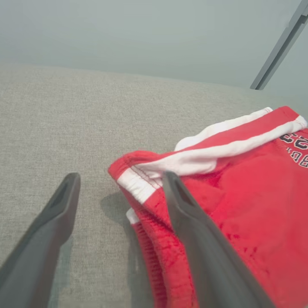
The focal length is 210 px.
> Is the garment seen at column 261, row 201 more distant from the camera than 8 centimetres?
Yep
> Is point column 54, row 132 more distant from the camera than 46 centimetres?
Nope
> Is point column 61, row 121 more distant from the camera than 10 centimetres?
Yep
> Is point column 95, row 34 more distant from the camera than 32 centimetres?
Yep
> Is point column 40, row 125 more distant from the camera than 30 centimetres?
Nope
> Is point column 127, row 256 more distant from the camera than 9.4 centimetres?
Yep
